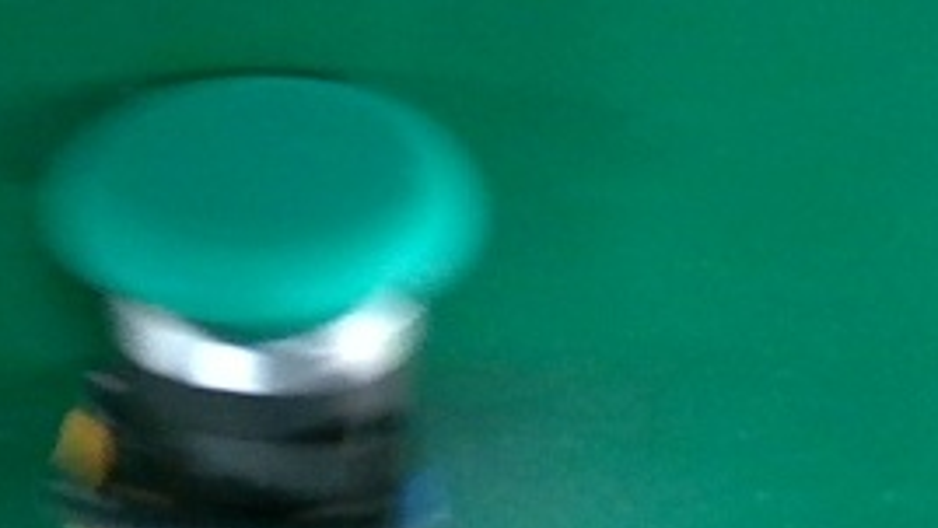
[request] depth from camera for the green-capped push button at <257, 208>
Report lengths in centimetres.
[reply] About 14.1 centimetres.
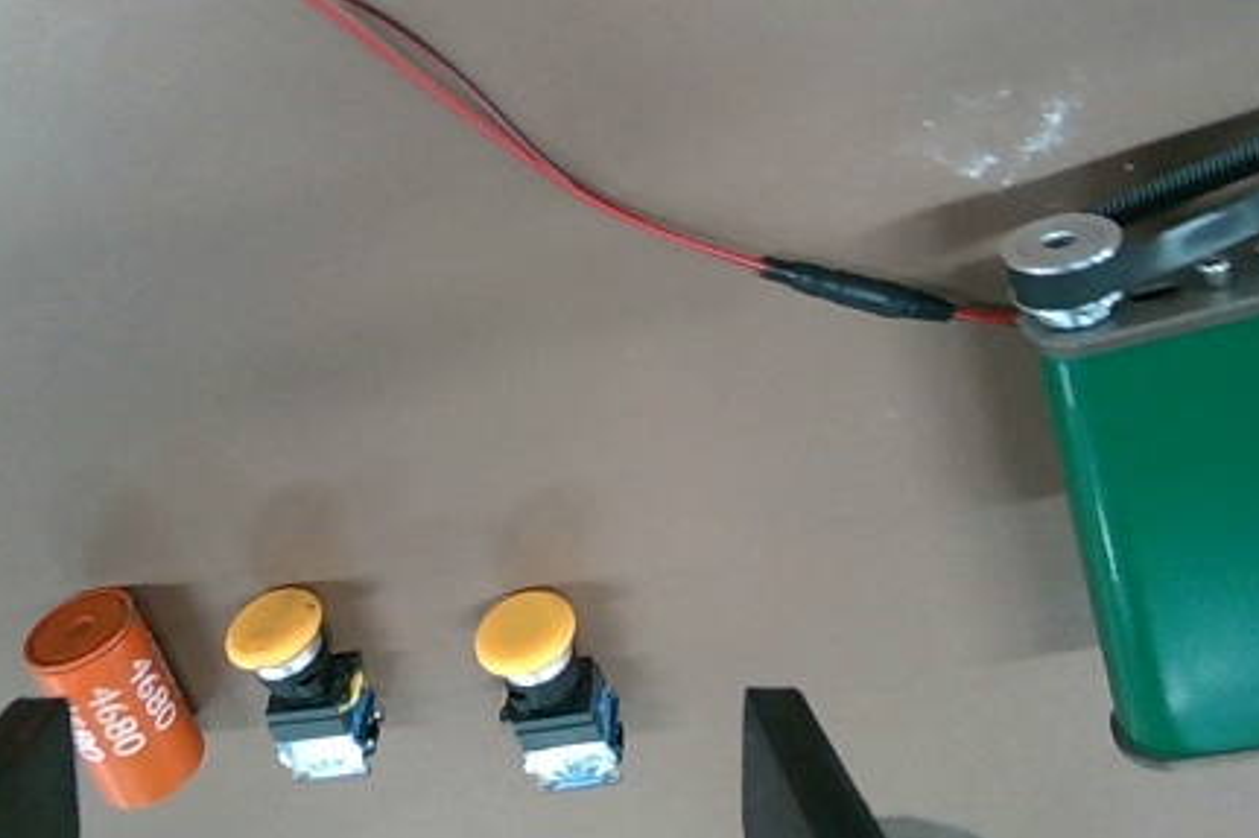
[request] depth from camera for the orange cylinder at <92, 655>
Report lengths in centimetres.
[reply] About 43.3 centimetres.
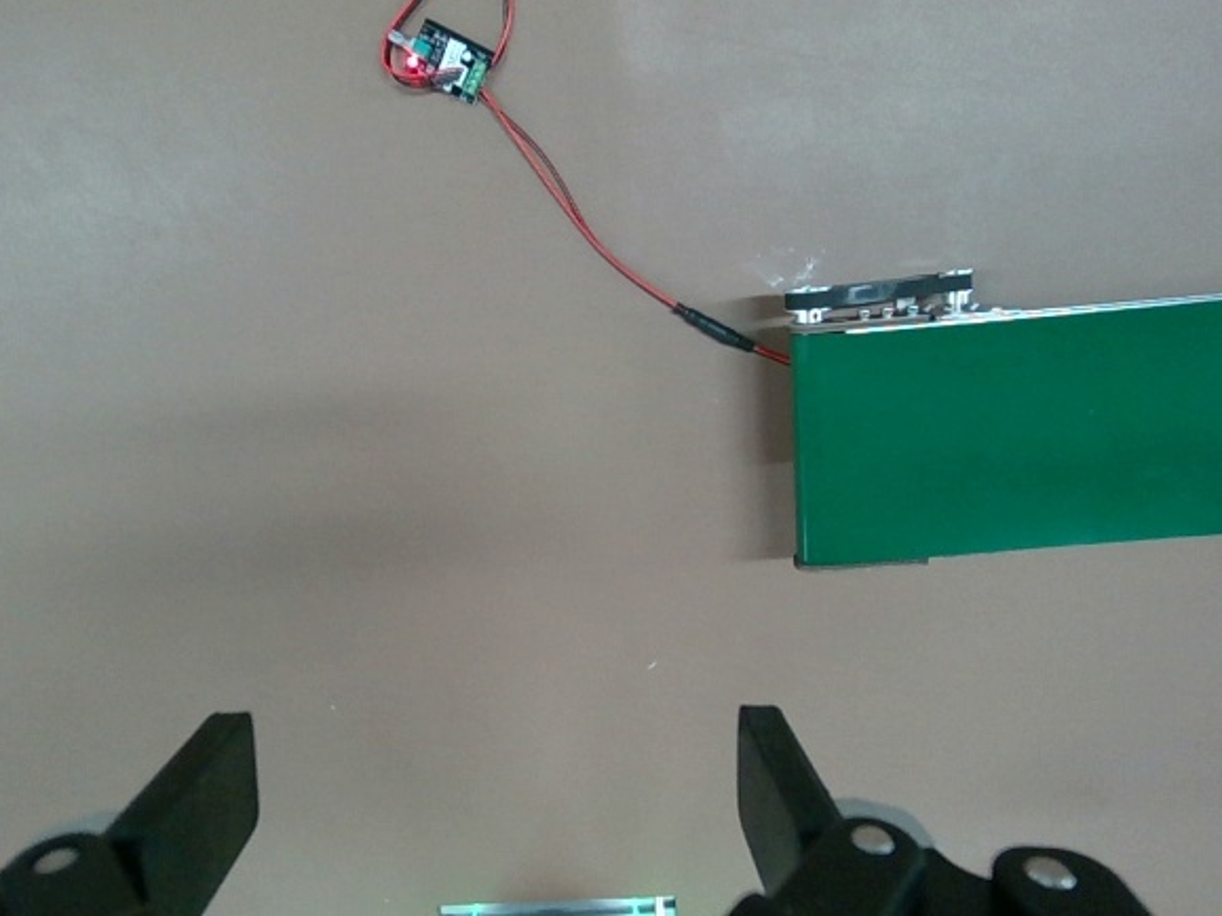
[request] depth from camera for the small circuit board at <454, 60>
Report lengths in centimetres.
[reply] About 51.5 centimetres.
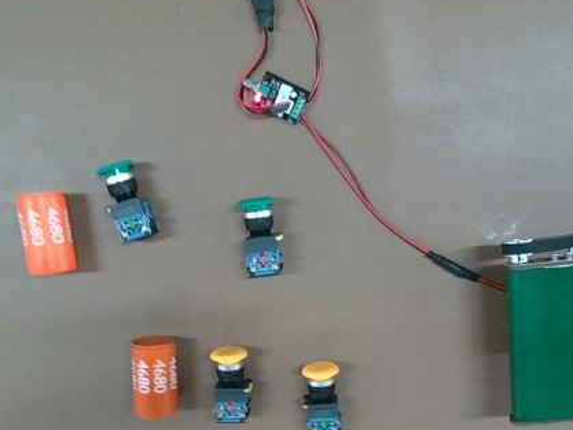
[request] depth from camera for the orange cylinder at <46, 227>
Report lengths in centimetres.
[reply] About 52.6 centimetres.
